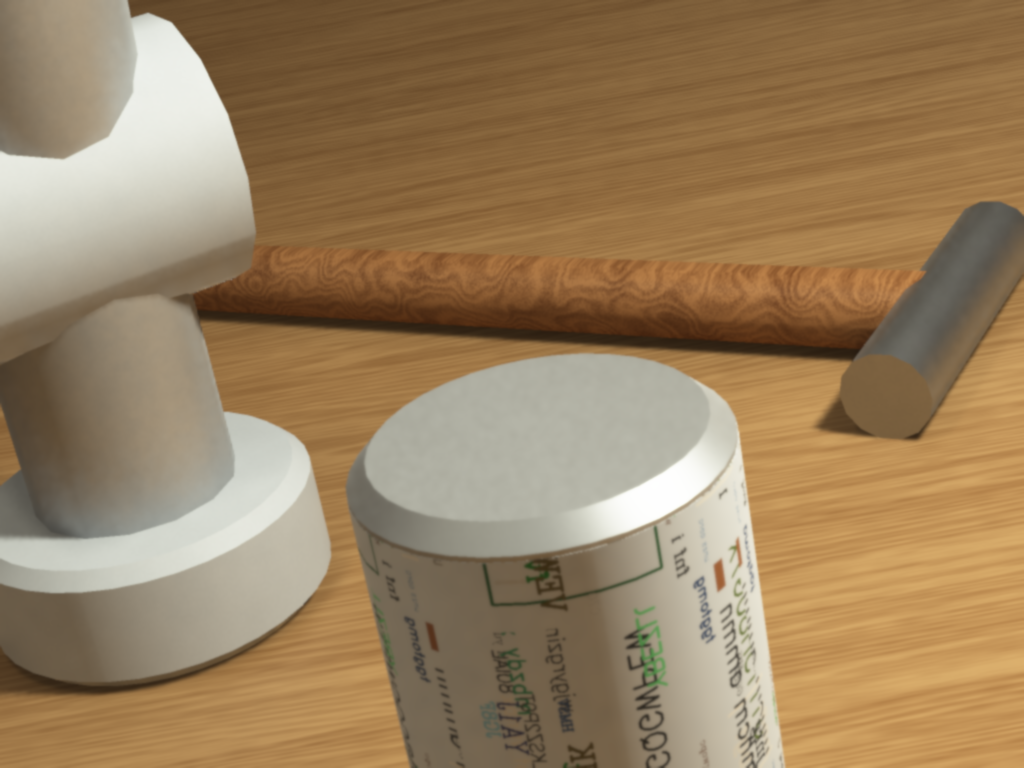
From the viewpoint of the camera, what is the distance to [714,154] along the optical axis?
79.5 centimetres

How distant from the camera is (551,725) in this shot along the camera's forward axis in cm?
31.8

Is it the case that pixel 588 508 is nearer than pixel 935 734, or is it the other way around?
pixel 588 508

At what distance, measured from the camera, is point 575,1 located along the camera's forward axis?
1038 mm

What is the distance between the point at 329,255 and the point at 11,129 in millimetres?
240

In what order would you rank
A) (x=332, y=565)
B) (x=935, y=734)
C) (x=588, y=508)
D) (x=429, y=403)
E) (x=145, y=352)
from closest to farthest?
(x=588, y=508) < (x=429, y=403) < (x=935, y=734) < (x=145, y=352) < (x=332, y=565)

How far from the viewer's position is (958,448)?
1.807 ft

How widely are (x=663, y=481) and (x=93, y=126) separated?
0.214m

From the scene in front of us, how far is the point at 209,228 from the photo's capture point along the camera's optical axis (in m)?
0.490

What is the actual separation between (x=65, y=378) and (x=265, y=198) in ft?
1.165

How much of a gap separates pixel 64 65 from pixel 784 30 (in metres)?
0.531

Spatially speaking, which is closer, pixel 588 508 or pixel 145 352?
pixel 588 508

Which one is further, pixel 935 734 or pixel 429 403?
pixel 935 734

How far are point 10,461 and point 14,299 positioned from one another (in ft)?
0.625

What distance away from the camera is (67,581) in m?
0.501

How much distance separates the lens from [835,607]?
49.1 cm

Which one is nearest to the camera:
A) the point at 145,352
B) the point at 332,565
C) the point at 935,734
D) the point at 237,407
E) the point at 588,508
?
the point at 588,508

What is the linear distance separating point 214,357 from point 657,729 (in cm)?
40.3

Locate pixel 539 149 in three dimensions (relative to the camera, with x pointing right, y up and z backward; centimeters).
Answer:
(1.1, 9.8, -83.7)

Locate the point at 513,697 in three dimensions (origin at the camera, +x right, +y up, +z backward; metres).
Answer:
(0.000, -0.050, -0.317)

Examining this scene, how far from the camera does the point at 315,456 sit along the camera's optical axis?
0.614 m

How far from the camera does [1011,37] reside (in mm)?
863

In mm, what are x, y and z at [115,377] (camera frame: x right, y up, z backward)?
(-98, 2, -496)
